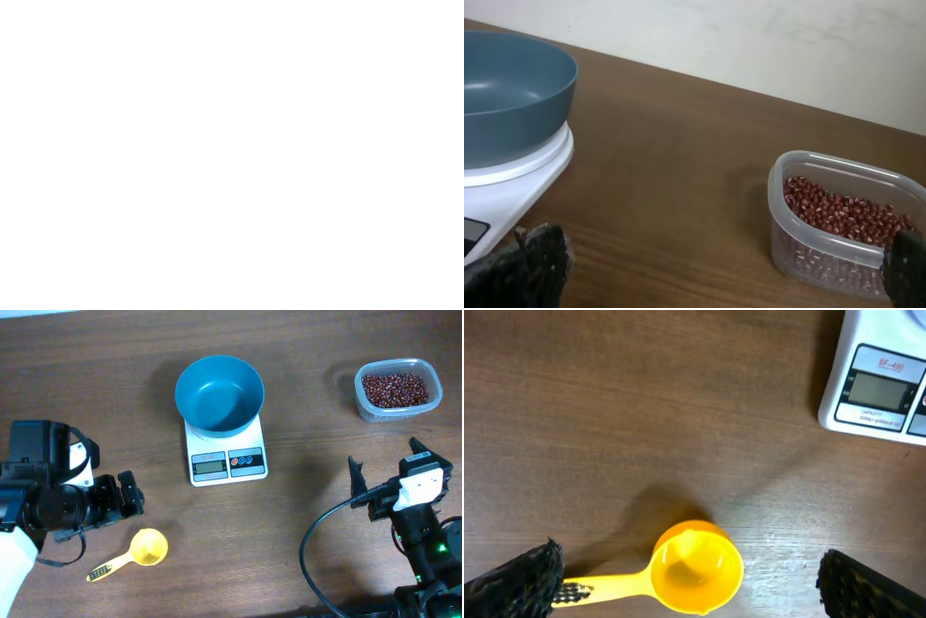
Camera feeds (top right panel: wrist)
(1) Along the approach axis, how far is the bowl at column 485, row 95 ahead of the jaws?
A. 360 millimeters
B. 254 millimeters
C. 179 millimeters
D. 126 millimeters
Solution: B.
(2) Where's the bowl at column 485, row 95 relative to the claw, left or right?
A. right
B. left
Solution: B.
